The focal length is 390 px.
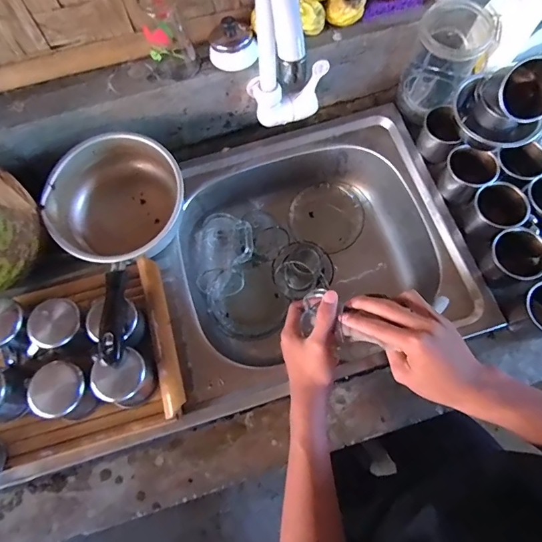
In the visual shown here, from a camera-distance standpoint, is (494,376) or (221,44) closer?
(494,376)

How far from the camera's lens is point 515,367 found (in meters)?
0.538

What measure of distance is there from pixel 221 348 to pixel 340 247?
28.1 cm

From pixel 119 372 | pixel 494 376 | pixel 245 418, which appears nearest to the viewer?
pixel 494 376

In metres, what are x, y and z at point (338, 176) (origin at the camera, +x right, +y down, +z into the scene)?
(0.122, -0.172, 0.711)

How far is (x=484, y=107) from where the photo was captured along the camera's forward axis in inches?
20.85

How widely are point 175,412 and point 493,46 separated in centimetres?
66.8

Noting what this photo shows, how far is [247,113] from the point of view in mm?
640

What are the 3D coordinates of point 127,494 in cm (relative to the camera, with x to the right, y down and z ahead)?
(-18.3, 28.4, 49.7)

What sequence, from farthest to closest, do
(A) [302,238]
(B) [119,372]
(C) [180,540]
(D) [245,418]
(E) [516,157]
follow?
1. (C) [180,540]
2. (A) [302,238]
3. (E) [516,157]
4. (D) [245,418]
5. (B) [119,372]

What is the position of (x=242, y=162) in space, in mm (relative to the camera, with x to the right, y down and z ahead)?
(-47, -180, 649)

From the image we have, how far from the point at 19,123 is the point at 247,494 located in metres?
1.143

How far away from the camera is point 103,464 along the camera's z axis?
509 millimetres

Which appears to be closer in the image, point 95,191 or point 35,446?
point 35,446

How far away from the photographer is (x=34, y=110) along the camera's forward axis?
551 millimetres

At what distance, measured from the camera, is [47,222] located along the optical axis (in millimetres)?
536

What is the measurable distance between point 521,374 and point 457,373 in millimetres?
203

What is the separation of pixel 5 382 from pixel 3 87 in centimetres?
41.5

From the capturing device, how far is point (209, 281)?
0.671m

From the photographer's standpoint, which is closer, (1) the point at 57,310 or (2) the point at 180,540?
(1) the point at 57,310

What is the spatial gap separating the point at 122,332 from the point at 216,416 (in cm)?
16.6

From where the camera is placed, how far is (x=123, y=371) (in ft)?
1.543

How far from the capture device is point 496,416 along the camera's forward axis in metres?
0.392
